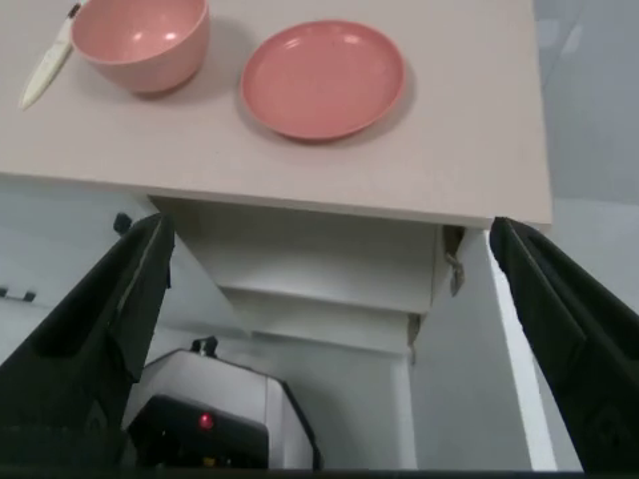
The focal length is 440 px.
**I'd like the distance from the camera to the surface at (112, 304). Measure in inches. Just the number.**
3.3

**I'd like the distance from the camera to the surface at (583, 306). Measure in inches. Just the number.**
3.5

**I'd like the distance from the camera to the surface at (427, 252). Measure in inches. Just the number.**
30.1

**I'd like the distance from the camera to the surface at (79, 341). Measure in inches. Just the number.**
3.1

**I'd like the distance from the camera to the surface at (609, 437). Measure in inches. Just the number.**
3.1

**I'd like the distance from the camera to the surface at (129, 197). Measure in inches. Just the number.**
19.3

